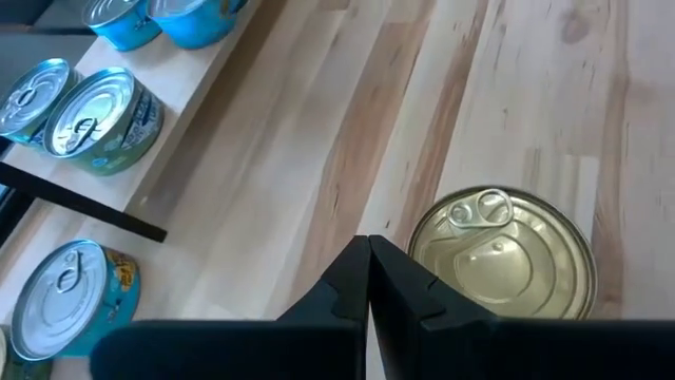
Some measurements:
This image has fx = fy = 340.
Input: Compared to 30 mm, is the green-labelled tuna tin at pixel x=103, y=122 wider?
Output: Yep.
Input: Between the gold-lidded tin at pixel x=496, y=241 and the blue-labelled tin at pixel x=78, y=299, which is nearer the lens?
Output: gold-lidded tin
